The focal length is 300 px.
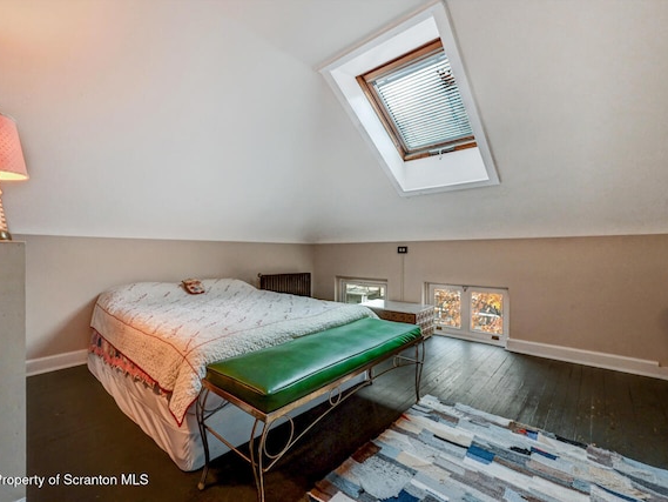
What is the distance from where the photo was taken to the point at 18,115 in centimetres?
183

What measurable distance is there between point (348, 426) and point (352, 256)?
3.08 meters

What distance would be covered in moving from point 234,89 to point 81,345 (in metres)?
2.82

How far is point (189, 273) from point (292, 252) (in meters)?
1.74

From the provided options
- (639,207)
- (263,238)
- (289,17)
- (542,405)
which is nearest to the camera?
(289,17)

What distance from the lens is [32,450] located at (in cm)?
160

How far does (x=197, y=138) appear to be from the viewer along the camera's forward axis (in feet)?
8.22

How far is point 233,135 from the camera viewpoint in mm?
2640

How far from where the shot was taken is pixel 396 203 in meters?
3.70

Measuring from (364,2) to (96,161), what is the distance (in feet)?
7.42

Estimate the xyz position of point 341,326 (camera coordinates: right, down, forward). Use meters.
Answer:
(0.05, 0.59, 2.34)

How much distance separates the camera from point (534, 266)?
343 cm

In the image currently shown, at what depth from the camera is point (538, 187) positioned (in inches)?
113

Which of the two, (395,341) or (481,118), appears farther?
(481,118)

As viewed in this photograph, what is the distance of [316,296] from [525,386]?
11.0ft

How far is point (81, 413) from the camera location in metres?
1.99

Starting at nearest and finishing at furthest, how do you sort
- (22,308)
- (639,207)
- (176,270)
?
(22,308) < (639,207) < (176,270)

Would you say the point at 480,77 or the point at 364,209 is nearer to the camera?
the point at 480,77

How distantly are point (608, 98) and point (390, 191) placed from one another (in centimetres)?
190

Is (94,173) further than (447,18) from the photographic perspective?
Yes

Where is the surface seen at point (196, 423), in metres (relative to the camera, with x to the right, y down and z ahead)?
(-0.72, 0.90, 1.53)

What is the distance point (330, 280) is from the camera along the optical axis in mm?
5134

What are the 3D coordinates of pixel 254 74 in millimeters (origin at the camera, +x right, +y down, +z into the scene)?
(-611, -1335, 2258)
